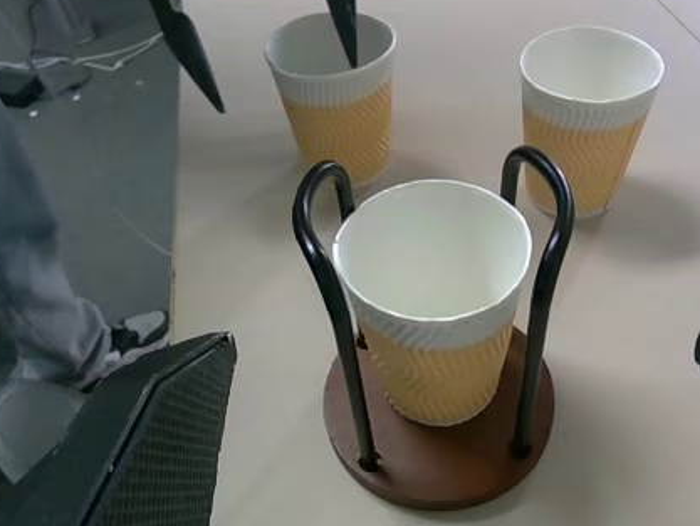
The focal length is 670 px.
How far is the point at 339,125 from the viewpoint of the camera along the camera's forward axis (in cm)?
37.4

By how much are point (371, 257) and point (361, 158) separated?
0.500 feet

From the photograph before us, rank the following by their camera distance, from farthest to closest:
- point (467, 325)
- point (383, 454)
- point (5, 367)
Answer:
point (5, 367) > point (383, 454) > point (467, 325)

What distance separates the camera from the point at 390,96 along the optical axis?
0.38m

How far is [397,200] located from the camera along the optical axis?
253 millimetres

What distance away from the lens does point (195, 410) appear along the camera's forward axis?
8.7cm

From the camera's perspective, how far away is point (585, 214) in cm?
36.9

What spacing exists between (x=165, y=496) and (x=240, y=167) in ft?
1.23

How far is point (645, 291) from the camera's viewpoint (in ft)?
1.08

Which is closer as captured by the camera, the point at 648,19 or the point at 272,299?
the point at 272,299

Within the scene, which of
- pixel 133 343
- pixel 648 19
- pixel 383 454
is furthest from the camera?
pixel 133 343

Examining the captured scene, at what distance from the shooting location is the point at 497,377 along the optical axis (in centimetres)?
27.2

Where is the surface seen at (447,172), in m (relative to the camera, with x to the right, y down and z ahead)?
(0.061, -0.055, 0.409)

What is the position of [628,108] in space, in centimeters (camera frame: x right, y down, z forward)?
(13.4, -7.4, 31.3)

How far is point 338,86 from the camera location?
1.160 feet

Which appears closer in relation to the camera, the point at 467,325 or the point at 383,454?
the point at 467,325

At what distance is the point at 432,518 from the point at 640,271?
17.2cm

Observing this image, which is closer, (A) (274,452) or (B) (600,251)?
(A) (274,452)

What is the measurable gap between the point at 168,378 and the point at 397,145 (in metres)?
0.37

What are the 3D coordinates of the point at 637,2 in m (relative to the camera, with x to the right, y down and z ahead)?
(0.235, -0.213, 0.534)

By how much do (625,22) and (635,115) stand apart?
9.47 inches

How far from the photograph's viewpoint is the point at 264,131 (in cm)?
46.0

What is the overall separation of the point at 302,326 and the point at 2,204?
0.71m
